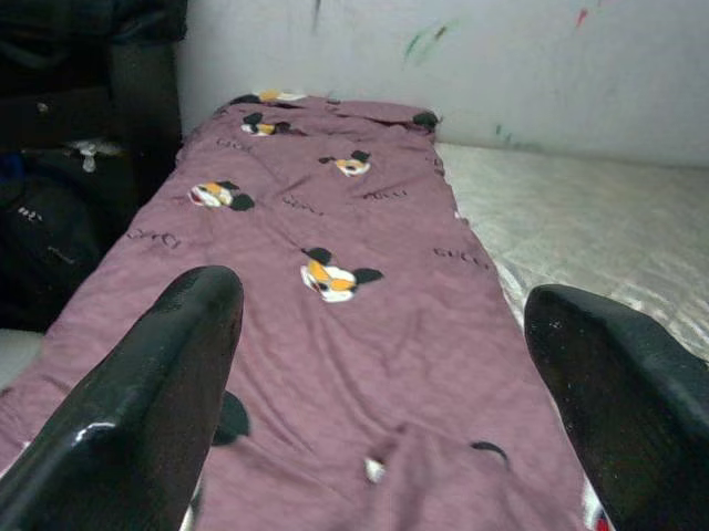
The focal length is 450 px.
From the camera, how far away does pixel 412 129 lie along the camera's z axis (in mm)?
1264

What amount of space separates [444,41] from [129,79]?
2.742 feet

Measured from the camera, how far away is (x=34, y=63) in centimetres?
92.5

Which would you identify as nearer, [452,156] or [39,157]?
[39,157]

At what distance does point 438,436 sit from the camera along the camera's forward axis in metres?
0.417

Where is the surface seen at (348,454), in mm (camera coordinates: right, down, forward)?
(-6, 190, 453)

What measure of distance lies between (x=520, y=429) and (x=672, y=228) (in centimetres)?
85.3

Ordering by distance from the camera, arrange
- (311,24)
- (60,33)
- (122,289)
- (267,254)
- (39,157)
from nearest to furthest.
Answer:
(122,289), (267,254), (60,33), (39,157), (311,24)

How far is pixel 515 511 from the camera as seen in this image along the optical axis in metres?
0.377

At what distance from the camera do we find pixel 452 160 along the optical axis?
127.7 cm

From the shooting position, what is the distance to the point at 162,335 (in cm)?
7.0

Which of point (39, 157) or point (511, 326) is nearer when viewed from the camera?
point (511, 326)

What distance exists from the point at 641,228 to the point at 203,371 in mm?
1188

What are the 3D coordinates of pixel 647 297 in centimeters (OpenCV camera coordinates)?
(51.5, 5.7, 79.0)

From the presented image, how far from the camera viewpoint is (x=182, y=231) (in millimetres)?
774

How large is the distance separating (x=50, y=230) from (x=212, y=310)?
3.829ft

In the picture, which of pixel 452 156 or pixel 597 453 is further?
pixel 452 156

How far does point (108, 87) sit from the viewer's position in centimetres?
98.1

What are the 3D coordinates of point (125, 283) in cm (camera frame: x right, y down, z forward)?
(-32.7, 2.7, 64.6)

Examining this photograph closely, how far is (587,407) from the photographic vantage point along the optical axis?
79 mm

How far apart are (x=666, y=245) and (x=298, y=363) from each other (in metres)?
0.878

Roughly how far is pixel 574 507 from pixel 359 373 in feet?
0.833

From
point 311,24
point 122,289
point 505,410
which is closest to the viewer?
point 505,410
